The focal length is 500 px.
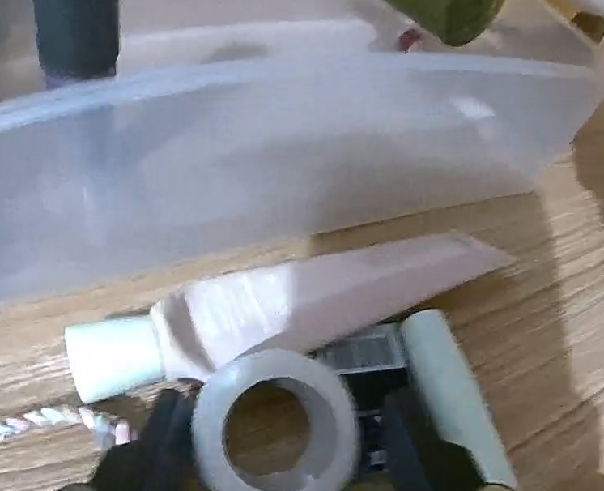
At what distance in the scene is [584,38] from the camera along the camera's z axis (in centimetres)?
17.3

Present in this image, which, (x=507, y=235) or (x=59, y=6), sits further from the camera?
(x=507, y=235)

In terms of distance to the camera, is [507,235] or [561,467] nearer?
[561,467]

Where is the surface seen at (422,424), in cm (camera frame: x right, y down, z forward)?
(2.5, 3.7, 9.6)

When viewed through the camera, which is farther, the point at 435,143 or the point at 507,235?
the point at 507,235

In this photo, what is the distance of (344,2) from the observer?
272 mm

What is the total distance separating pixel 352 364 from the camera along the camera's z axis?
0.464ft

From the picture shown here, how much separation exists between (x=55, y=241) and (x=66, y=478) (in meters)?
0.064

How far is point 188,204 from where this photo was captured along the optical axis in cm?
13.3

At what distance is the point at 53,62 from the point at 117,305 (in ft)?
0.250

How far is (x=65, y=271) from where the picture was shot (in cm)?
13.4

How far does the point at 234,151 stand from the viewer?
0.122 m

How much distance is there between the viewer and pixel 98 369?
0.372 feet

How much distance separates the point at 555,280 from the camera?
187mm

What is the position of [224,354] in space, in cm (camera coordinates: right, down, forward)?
(-2.1, 2.9, 13.2)

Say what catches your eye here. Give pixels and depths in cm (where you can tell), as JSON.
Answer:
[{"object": "pink tube", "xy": [289, 296], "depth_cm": 14.6}, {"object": "clear plastic bin", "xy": [208, 159]}, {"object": "translucent tape roll", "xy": [277, 434], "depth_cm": 13.2}]

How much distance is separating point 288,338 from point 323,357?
0.039 ft

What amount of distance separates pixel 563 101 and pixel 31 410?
202mm
